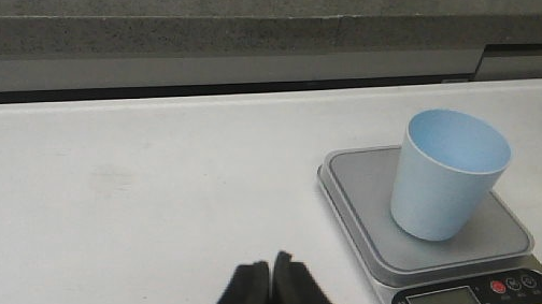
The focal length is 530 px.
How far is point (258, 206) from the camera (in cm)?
47.6
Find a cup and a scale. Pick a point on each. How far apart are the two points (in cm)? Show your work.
Cup: pixel (454, 156), depth ≈ 42.0 cm
Scale: pixel (473, 293), depth ≈ 40.0 cm
Offset in the image plane ≈ 10.5 cm
Depth offset = 42.0 − 40.0 = 2.0 cm
Total distance = √(offset in the image plane² + depth offset²) = √(10.5² + 2.0²) = 10.7 cm
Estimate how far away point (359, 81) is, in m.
0.66
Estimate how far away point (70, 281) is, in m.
0.39
